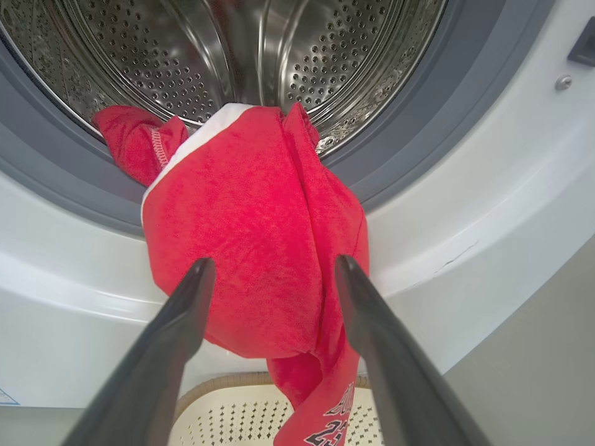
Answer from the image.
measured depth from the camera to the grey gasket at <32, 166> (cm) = 18.0
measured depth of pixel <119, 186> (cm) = 21.0
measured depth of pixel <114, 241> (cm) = 22.3
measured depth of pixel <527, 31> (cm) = 16.8
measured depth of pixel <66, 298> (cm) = 23.5
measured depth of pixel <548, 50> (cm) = 17.4
